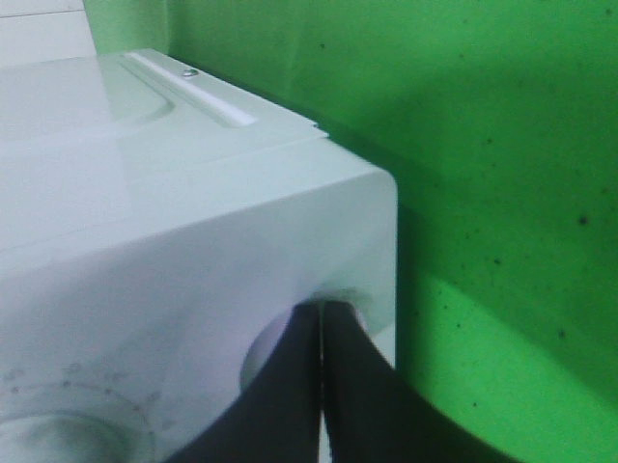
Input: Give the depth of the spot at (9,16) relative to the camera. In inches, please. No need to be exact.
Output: 25 in or so.
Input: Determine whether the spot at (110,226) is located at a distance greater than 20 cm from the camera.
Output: No.
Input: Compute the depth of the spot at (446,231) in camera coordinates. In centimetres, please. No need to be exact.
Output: 12 cm, roughly.
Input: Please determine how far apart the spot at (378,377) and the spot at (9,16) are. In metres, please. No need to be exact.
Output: About 0.75 m, straight-line.
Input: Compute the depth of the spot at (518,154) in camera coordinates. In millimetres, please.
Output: The depth is 100 mm.
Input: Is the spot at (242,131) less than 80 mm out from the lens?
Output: No.
